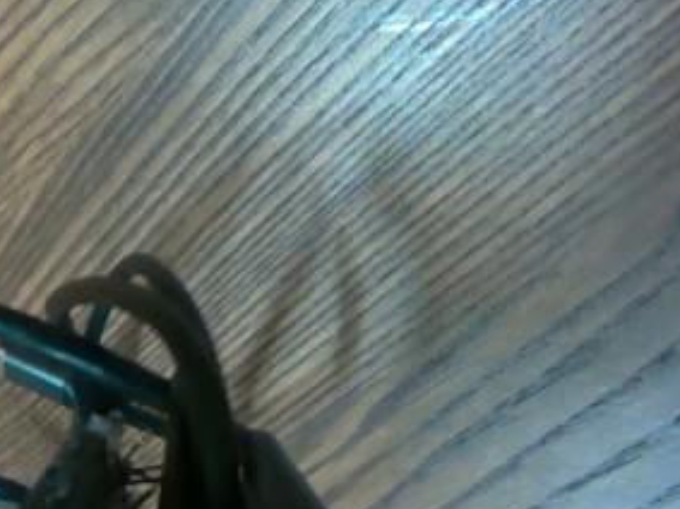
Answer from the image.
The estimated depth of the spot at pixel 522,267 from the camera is 17.3 cm.
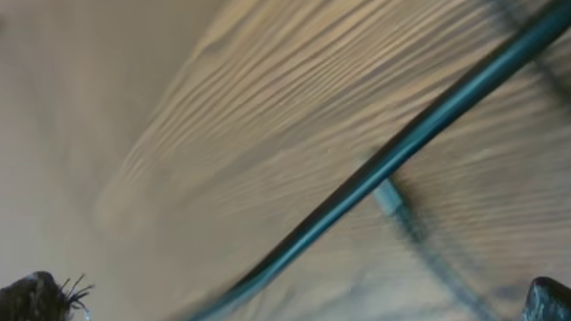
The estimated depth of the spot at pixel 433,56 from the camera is 15.3 cm.
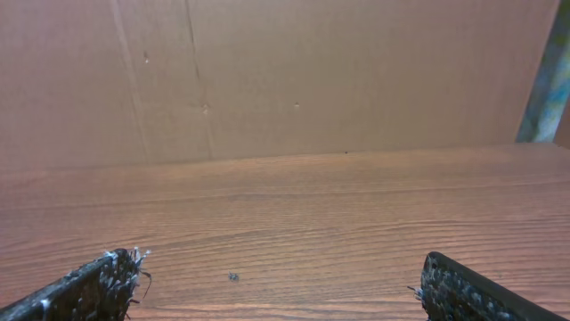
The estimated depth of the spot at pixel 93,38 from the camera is 55.3 cm.
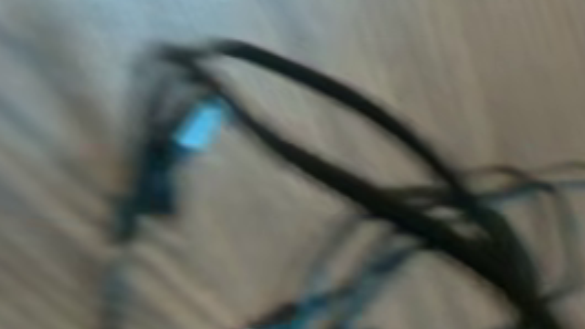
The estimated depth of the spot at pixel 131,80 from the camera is 27.3 cm.
